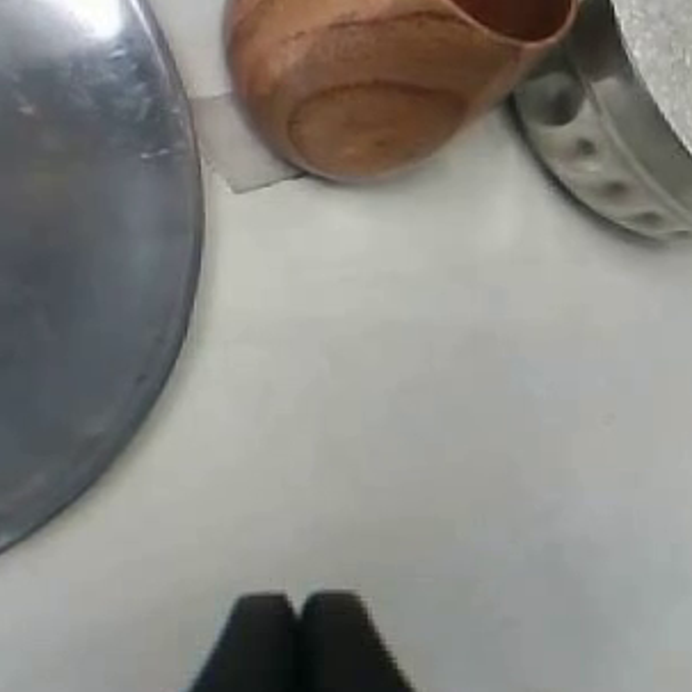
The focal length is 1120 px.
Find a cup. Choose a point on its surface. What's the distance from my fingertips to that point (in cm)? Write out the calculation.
Where the fingertips would meet: at (298, 679), depth ≈ 12.0 cm
Cup: at (391, 7), depth ≈ 26.2 cm
Forward = object depth − fingertip depth = 26.2 − 12.0 = 14.2 cm
Right of the fingertips ≈ 2.4 cm
Down from the fingertips ≈ -11.8 cm
Straight-line distance = √(forward² + right² + down²) = √(14.2² + 2.4² + (-11.8)²) = 18.6 cm
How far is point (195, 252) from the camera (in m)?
0.277
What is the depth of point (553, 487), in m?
0.356
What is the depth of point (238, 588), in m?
0.273
